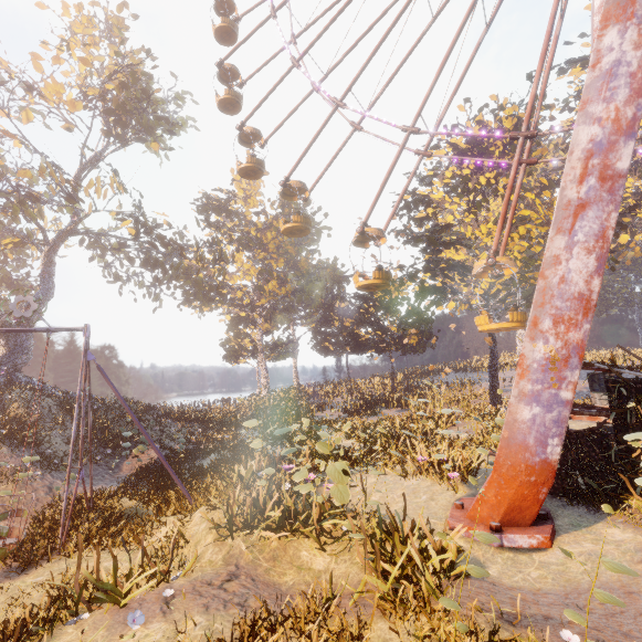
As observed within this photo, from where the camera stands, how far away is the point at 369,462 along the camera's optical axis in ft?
46.9

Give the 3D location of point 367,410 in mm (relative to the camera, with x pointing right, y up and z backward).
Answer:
(3733, -7293, -29216)

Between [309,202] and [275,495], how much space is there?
154 ft

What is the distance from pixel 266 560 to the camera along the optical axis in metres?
7.84

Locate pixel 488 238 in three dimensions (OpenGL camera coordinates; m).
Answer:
(9.59, 4.78, -20.56)

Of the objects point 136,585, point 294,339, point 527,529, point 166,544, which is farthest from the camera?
point 294,339

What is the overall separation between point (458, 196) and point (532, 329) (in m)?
17.8

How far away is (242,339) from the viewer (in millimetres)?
49219

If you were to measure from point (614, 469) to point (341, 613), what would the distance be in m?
8.82

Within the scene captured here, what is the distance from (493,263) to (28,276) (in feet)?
151

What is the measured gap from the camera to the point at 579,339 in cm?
854

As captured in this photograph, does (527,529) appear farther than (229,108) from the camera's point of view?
No

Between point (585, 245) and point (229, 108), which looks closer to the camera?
point (585, 245)

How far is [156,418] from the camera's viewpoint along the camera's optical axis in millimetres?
24096

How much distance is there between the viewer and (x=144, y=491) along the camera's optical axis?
15.4 meters

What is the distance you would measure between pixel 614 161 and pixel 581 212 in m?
1.44

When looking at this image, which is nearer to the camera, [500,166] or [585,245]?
[585,245]

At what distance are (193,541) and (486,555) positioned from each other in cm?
698

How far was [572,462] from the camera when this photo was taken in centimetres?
1036

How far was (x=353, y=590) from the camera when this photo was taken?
6323 millimetres

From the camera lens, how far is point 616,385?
9809 millimetres

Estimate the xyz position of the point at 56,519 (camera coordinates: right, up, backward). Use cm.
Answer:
(-836, -627, -1098)

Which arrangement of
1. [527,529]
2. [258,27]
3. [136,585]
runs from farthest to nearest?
[258,27], [527,529], [136,585]
